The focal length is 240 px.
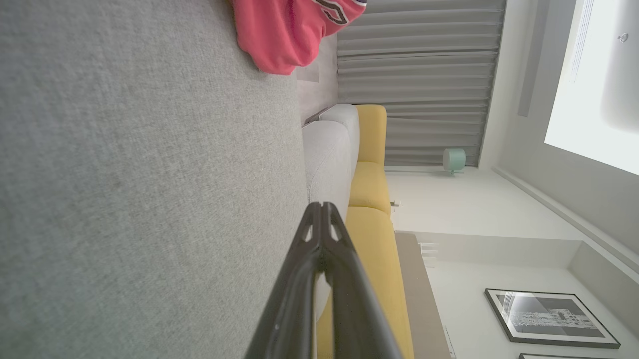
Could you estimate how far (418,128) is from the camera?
351.5cm

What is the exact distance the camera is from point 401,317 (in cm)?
95.4

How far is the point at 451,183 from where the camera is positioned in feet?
9.941

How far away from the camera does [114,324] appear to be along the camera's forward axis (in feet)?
0.352

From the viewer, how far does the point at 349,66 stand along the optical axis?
3.354 metres

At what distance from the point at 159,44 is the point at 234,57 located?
7.0cm

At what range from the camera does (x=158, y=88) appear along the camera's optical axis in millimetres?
122

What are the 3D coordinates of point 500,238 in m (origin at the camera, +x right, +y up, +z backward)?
(1.424, -0.369, -1.903)

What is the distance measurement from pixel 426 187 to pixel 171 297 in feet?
10.211

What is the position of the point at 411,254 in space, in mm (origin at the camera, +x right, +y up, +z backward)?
(660, -454, -1767)

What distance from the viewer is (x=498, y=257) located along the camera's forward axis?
6.455 ft

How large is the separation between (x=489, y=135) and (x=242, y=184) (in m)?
4.033

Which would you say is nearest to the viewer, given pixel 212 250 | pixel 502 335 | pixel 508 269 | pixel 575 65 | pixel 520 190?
pixel 212 250

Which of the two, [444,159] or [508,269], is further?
[444,159]

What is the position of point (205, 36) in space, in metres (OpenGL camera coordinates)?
(-0.073, 0.100, -0.153)

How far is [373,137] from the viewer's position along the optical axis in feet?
9.137

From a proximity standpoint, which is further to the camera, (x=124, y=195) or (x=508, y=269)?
(x=508, y=269)

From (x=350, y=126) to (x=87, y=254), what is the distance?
1.803 metres

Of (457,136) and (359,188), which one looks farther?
(457,136)

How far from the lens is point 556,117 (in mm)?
2442

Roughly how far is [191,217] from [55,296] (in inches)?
2.75

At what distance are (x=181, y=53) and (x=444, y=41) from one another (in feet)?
12.540

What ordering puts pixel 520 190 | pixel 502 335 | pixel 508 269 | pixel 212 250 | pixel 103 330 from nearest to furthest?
1. pixel 103 330
2. pixel 212 250
3. pixel 502 335
4. pixel 508 269
5. pixel 520 190
